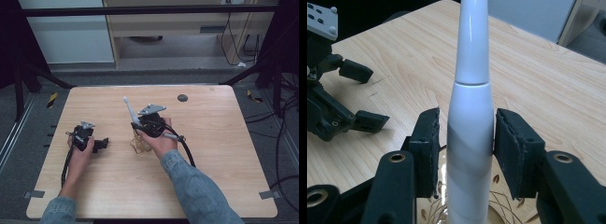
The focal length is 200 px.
- what depth is the slim white rod at 470,93 at
- 8.4cm
- what depth is point 418,91 at
- 28.6cm
- what depth is point 317,69 at
- 20.6cm
- what depth is point 567,13 at
- 116.1cm
- what depth is point 581,12 at
- 121.4cm
- what depth is point 538,132 at
- 24.5cm
- Looking at this photo, what's the depth of point 533,136?
- 7.5cm
